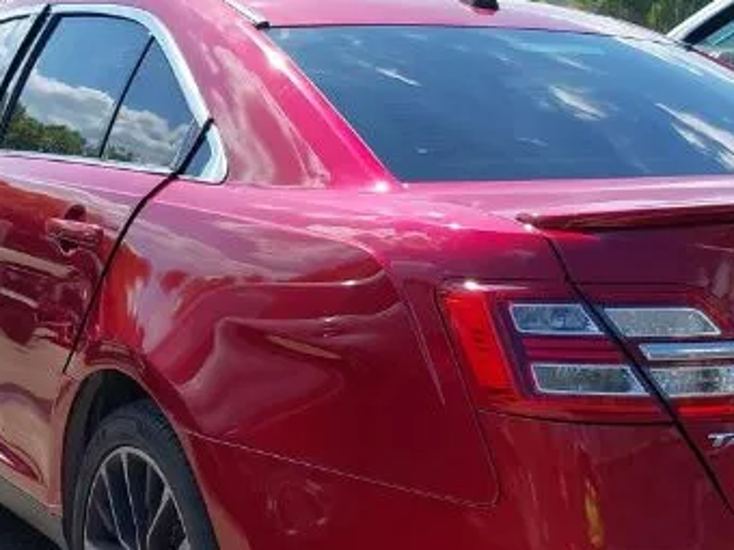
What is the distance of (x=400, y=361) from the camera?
8.02 feet

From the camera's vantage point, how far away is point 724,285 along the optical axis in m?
2.36

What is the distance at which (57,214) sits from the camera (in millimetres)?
3562

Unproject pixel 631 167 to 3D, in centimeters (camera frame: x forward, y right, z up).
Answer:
(312, 55, 22)

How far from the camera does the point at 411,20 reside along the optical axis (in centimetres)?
366

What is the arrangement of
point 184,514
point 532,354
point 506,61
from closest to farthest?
point 532,354, point 184,514, point 506,61

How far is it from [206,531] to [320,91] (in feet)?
3.08

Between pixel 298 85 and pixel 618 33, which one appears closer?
pixel 298 85

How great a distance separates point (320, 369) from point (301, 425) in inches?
4.2

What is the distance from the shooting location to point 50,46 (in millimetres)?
4246

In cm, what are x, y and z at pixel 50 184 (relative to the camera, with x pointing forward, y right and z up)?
(369, -76, 22)

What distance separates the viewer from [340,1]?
12.2ft

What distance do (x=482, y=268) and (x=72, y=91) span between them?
1913 mm

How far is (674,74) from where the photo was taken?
3.73 meters

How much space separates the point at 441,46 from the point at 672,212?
124 cm

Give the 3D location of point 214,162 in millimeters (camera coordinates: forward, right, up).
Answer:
(3198, -318, 234)

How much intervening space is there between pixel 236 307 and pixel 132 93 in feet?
3.42

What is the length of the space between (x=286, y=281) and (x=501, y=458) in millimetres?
599

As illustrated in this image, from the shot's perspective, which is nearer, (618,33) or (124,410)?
(124,410)

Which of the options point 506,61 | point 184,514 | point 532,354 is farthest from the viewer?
point 506,61

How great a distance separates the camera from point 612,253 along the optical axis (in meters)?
2.36

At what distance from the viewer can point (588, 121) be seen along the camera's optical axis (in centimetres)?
331

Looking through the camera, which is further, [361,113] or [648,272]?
[361,113]
